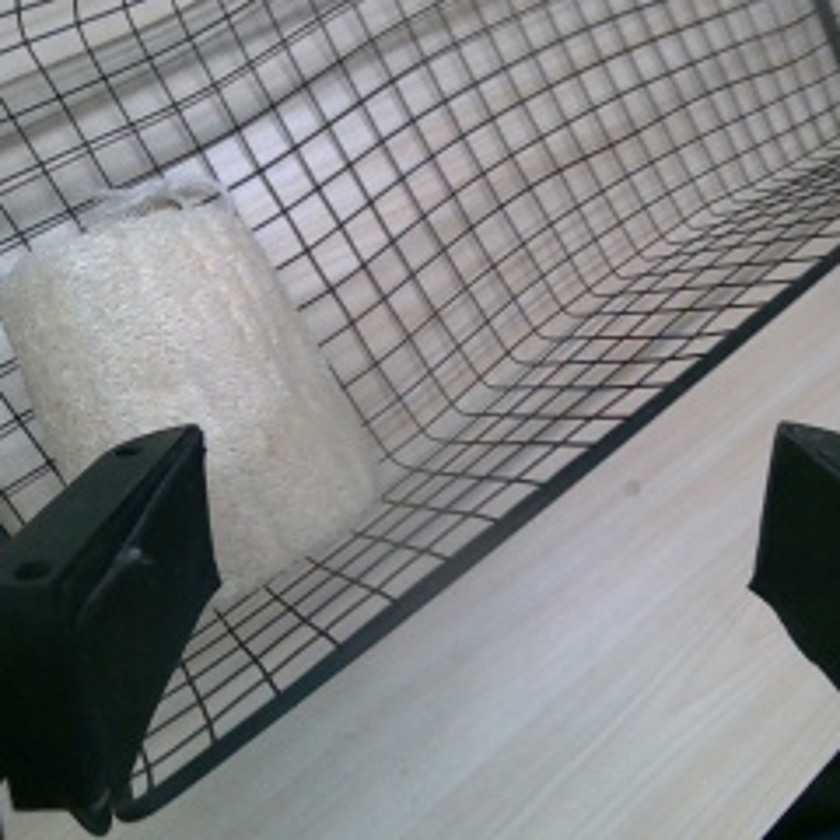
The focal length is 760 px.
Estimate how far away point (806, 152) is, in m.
0.31
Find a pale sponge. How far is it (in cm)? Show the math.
Pixel: (159, 334)
Edge pixels: (88, 234), (280, 568)
Apparent span = √((280 - 88)² + (568 - 234)²) = 385 px
Physical span ≈ 7.4 cm
Distance from the camera = focal length × physical span / apparent span = 760 × 7.4 / 385 = 14.6 cm
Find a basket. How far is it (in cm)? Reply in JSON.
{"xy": [554, 183], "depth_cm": 25.6}
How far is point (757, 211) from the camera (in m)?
0.29
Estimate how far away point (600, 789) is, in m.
0.26
